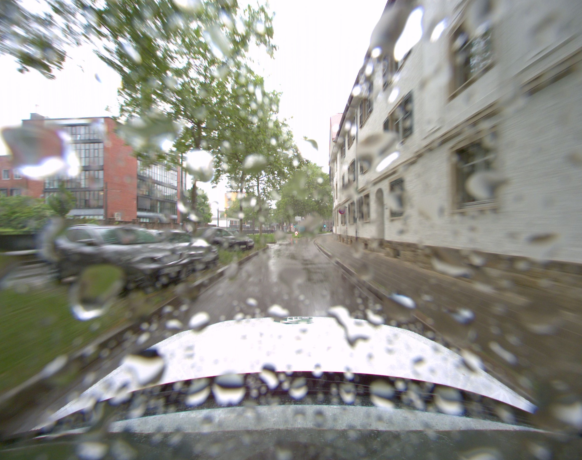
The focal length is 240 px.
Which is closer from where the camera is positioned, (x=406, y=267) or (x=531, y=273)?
(x=531, y=273)

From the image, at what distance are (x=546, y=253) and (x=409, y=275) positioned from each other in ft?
9.04

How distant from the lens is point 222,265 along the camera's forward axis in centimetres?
825

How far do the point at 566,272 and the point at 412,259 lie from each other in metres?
4.87

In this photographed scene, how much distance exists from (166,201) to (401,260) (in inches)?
1956

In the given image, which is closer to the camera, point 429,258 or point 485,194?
point 485,194

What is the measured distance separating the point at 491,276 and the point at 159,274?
7.13m

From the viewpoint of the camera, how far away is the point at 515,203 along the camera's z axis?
4486 millimetres

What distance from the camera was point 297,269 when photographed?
324 inches

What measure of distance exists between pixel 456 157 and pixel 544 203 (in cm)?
261

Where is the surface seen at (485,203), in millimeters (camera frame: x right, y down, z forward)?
(4372, -591, 5359)

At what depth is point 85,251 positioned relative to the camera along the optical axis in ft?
17.5

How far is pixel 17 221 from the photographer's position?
907 inches

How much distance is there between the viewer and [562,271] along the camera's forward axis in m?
3.67

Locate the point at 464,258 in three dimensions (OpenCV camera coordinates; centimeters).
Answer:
(419, 67, 578)

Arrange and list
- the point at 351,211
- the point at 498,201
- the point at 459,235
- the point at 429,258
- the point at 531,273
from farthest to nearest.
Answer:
the point at 351,211
the point at 429,258
the point at 459,235
the point at 498,201
the point at 531,273

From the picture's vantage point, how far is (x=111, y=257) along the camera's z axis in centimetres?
501

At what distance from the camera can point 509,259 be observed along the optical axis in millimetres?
4544

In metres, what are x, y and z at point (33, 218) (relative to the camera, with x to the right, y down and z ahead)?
(-25.70, -1.11, 23.64)

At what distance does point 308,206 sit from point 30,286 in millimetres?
52299

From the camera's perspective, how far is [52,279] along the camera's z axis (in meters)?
4.55

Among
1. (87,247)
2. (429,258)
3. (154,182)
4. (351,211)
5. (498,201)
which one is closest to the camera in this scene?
(498,201)

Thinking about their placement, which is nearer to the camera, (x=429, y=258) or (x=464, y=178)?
(x=464, y=178)
